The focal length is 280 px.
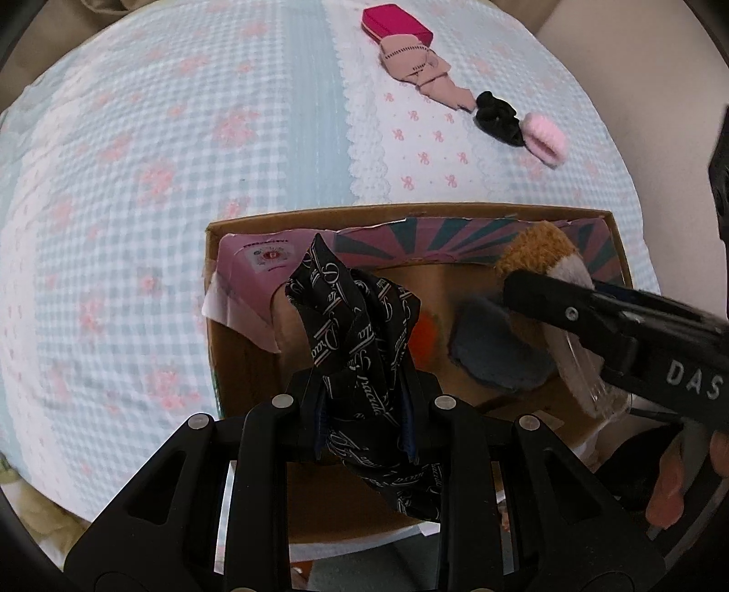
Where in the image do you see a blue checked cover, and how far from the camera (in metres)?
(137, 182), 0.206 metres

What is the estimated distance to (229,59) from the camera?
0.815ft

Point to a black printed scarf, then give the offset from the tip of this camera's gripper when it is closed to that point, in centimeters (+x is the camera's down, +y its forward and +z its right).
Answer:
(360, 337), offset (-1.6, -4.2, 0.0)

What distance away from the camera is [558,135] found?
0.848 ft

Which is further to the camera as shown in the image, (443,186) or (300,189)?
(443,186)

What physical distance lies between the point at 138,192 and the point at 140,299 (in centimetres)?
11.0

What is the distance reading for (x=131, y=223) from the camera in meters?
0.199

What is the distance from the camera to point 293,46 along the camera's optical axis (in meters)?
0.266

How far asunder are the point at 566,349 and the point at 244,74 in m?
0.393

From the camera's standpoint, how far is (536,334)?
122 mm

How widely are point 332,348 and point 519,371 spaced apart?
0.159 metres

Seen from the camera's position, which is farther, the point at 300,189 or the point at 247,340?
the point at 300,189

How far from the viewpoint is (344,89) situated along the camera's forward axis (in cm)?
26.4

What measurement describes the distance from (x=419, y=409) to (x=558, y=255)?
0.293 feet

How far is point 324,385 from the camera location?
0.281ft

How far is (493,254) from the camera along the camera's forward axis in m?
0.217

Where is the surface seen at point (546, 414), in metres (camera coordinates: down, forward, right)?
(0.107, 0.167, 0.145)

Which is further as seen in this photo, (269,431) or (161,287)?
(161,287)

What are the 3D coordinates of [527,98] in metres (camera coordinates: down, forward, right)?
(-0.292, 0.323, 0.266)

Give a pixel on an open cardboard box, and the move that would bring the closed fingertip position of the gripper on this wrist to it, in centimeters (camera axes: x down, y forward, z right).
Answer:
(210, 319), offset (-1.7, -1.7, -6.9)
